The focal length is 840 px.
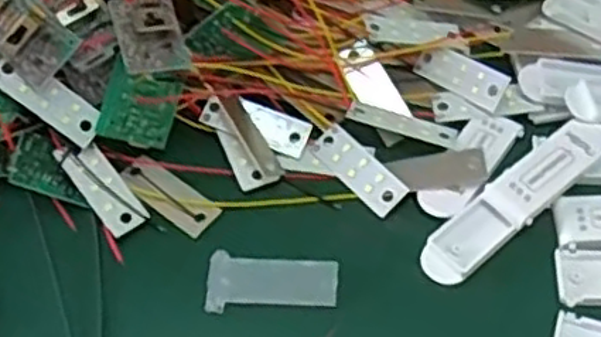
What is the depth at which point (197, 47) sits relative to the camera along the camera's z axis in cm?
34.8

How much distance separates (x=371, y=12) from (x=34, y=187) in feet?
0.520

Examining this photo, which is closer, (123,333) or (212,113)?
(123,333)

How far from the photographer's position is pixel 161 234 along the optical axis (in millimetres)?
337

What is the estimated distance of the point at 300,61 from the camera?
1.170 ft

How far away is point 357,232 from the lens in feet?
1.072

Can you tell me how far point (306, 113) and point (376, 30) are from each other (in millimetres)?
47

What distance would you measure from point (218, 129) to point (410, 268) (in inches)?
3.93

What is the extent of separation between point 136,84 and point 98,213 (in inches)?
2.10

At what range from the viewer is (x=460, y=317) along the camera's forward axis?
1.005 ft

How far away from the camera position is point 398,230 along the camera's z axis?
32.5 cm

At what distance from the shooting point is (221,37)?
1.126 ft

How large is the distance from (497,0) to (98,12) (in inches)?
7.00

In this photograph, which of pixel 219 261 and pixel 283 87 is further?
pixel 283 87

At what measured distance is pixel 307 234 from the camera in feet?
1.078

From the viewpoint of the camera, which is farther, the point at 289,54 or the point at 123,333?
the point at 289,54

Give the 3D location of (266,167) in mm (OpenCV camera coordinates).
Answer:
(-14, 0, 344)

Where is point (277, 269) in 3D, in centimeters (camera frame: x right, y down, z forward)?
(-0.8, 3.8, 32.0)

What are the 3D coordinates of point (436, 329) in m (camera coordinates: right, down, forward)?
(0.049, 0.058, 0.306)

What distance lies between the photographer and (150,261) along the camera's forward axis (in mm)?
329

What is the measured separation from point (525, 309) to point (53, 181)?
18.9 cm
